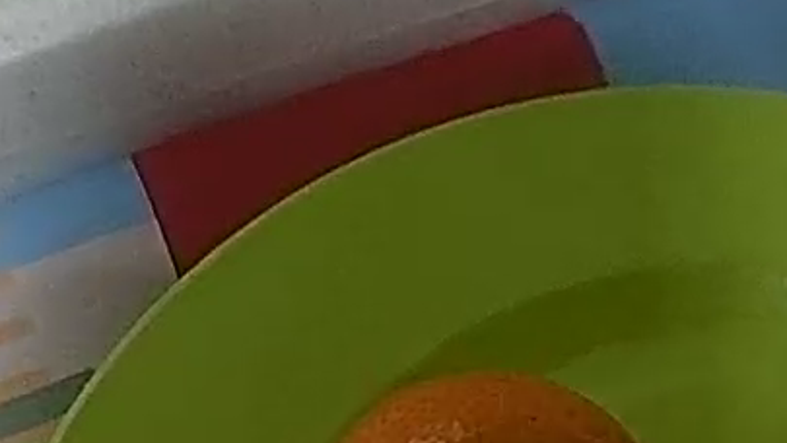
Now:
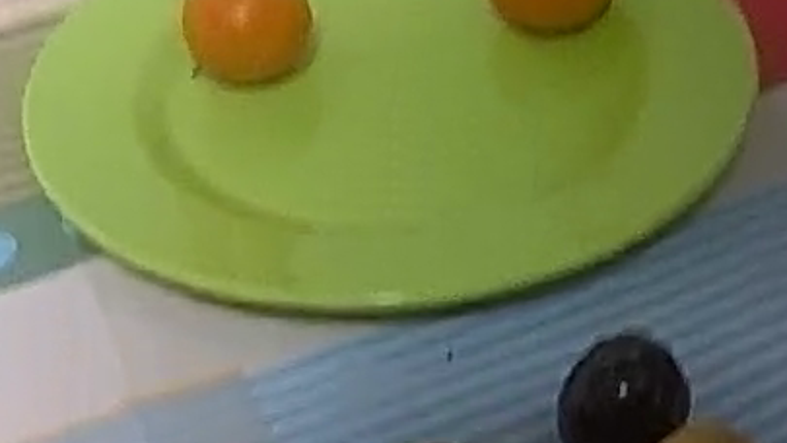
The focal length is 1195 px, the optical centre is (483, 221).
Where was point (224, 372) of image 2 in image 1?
out of view
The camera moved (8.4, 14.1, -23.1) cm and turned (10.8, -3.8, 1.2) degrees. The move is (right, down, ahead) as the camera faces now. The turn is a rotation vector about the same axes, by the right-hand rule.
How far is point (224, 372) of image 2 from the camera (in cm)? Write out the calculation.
Same point in image 1: out of view, so can't triangulate
Depth by eye ≈ 28.3 cm
